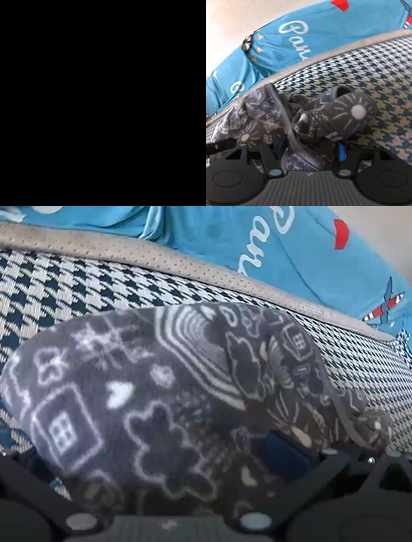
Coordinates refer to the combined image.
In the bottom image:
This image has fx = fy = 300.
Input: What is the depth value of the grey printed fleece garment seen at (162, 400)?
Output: 11cm.
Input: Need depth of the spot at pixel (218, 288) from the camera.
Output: 33cm.
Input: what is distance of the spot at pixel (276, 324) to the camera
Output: 19cm.
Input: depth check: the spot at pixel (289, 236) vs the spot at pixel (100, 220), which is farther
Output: The spot at pixel (289, 236).
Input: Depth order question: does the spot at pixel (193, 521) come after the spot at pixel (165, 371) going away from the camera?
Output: No.
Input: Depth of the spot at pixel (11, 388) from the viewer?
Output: 10cm.
